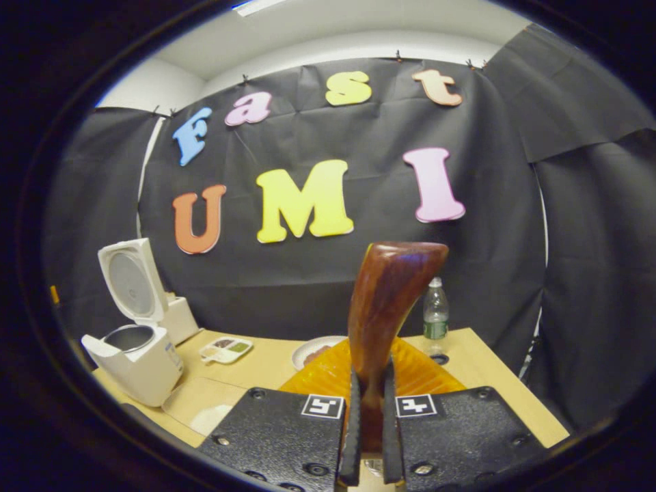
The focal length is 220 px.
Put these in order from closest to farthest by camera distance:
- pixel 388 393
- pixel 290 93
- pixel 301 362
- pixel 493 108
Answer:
pixel 388 393, pixel 301 362, pixel 493 108, pixel 290 93

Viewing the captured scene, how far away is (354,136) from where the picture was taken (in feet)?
2.347

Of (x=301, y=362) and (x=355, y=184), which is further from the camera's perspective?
(x=355, y=184)

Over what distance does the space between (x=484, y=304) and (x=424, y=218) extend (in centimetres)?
42.0

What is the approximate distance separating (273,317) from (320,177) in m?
0.596

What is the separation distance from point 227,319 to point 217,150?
2.649ft

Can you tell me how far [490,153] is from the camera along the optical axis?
1.882ft

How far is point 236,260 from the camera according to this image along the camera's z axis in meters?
0.786

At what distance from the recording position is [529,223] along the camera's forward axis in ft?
1.777

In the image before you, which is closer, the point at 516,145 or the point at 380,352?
the point at 380,352

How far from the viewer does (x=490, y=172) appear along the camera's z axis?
22.90 inches

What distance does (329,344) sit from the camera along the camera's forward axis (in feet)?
1.879

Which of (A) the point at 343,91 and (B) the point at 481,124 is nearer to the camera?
(B) the point at 481,124

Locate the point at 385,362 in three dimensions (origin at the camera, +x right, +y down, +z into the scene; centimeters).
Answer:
(2.4, 6.1, 8.5)

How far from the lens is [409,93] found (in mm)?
644

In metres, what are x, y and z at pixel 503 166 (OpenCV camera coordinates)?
(0.622, -0.348, 0.561)

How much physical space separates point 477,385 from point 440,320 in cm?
20.1

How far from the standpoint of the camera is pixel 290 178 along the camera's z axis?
0.762 m

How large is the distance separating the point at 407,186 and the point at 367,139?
257mm

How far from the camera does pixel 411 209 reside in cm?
65.5

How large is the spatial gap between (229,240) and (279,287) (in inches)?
11.22

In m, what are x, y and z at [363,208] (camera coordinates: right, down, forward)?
(0.114, -0.140, 0.708)

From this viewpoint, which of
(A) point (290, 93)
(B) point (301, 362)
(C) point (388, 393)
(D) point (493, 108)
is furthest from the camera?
(A) point (290, 93)
